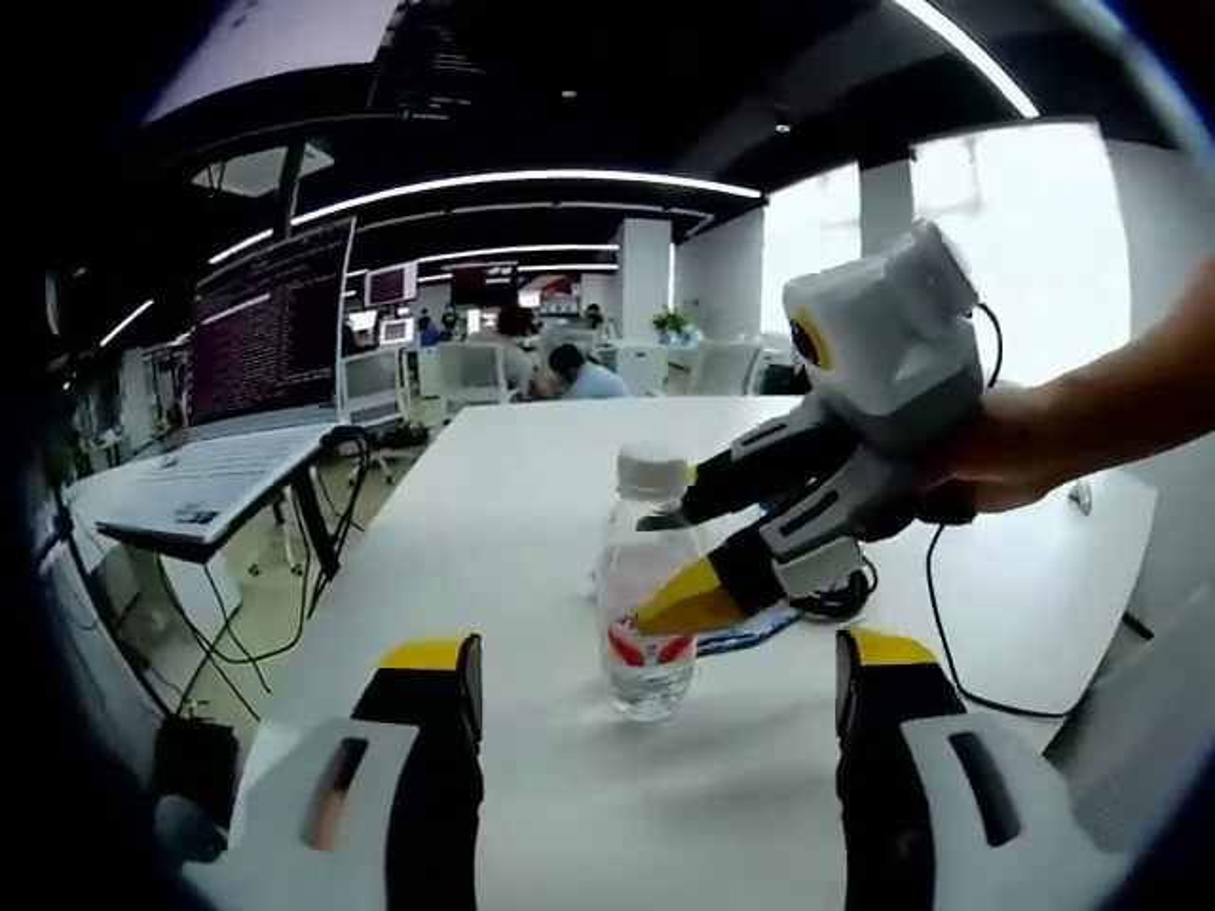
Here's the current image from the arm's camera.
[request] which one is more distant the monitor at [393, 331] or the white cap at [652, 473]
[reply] Looking at the monitor at [393, 331] and the white cap at [652, 473], the one further back is the monitor.
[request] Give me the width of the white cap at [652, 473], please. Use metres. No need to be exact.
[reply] The estimated width of the white cap at [652, 473] is 0.03 metres.
